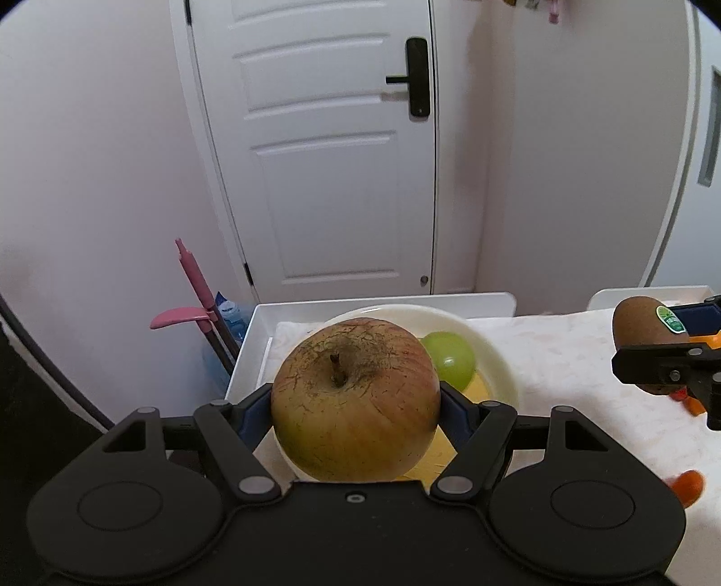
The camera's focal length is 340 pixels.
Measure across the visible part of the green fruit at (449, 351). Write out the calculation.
Physical span: about 5.0 cm
Opposite edges: (439, 331), (467, 386)
Span in the image = sqrt((467 - 439)^2 + (386 - 331)^2) = 62 px
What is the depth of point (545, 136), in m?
0.62
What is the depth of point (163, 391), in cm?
80.2
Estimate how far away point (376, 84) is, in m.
0.87
